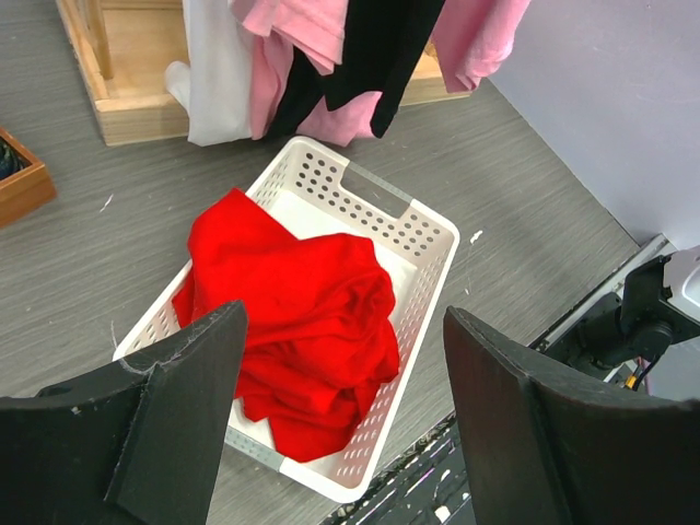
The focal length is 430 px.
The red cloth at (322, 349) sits 7.3 inches from the gripper's fingertips.
